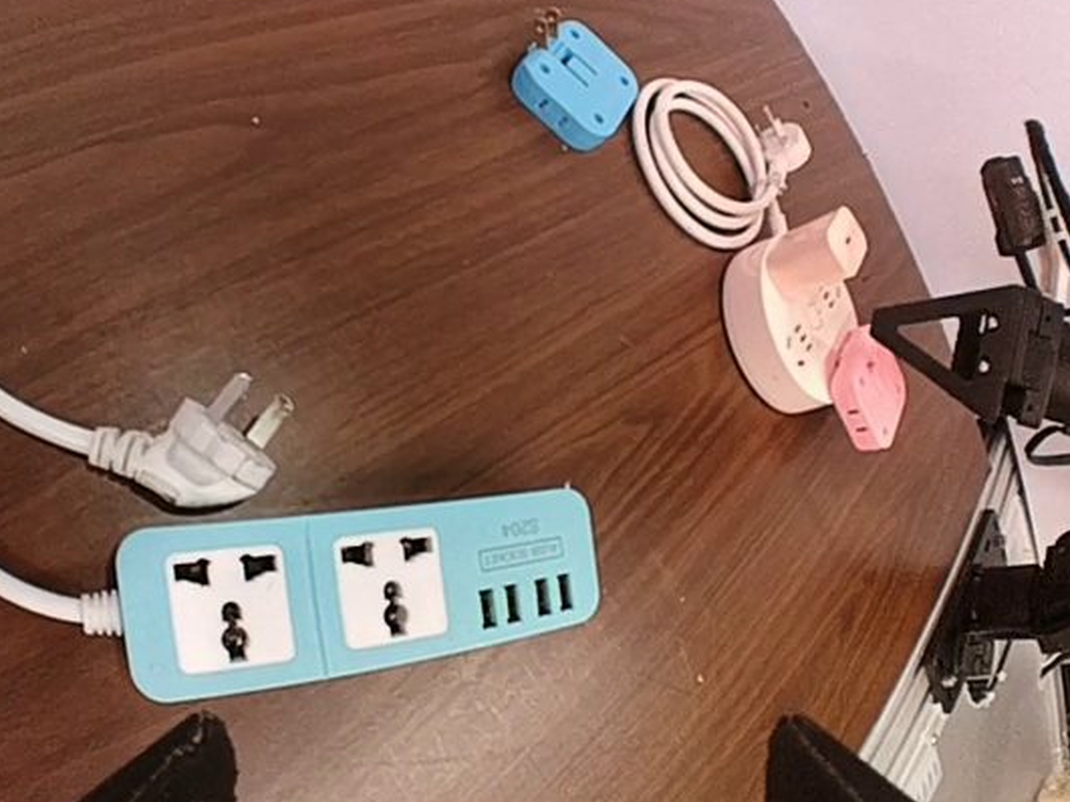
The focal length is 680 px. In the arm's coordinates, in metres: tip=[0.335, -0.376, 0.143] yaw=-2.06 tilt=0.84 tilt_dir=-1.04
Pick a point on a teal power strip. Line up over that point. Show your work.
Teal power strip: pixel (343, 593)
Where the gripper would land: (317, 673)
Gap right in the picture ≈ 0.007 m
Gap up in the picture ≈ 0.024 m
Picture right, in the arm's axes = (cos(yaw), sin(yaw)) = (cos(-2.06), sin(-2.06)) = (-0.470, -0.883)
Picture up, in the arm's axes = (-sin(yaw), cos(yaw)) = (0.883, -0.470)
Move = gap right × picture right + gap up × picture up = 0.007 × (-0.470, -0.883) + 0.024 × (0.883, -0.470) = (0.018, -0.017) m
Goal = tip + move = (0.335, -0.376) + (0.018, -0.017) = (0.353, -0.393) m
Length of the move = √(0.018² + (-0.017)²) = 0.025 m
Already lined up (within 0.02 m)? 0.025 ≥ 0.02, so no
